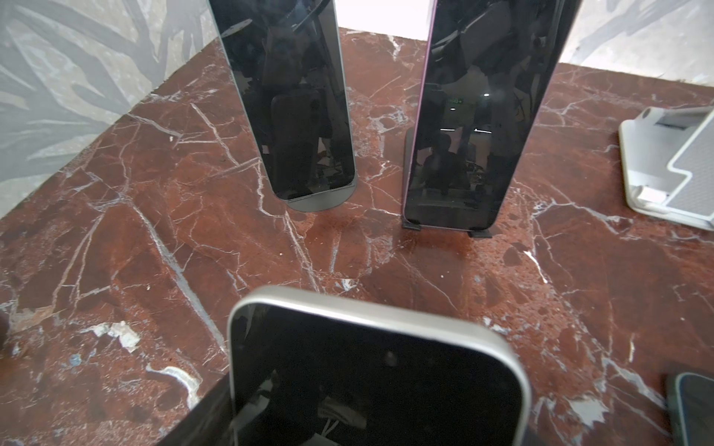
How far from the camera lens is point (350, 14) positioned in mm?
426

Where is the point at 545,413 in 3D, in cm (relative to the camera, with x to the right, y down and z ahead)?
(12.6, 11.2, 15.9)

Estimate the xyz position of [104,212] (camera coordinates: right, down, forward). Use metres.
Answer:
(-0.257, -0.013, 0.265)

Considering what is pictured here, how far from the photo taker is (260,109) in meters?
0.172

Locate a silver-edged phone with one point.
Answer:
(371,371)

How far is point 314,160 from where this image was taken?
198 millimetres

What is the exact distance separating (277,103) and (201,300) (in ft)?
0.530

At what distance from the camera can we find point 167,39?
1.418 ft

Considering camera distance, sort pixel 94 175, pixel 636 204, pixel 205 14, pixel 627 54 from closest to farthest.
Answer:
pixel 636 204, pixel 94 175, pixel 627 54, pixel 205 14

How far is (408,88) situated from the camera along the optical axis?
1.061 ft

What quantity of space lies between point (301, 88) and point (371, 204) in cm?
11.5

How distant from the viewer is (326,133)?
18.9cm

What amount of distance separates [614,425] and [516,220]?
0.139 meters

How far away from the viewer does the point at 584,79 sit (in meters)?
0.306

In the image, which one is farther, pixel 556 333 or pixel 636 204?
pixel 636 204

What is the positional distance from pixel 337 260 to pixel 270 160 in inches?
3.71

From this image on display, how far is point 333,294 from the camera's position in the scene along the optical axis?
8.12 inches

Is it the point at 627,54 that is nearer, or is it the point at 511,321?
the point at 511,321
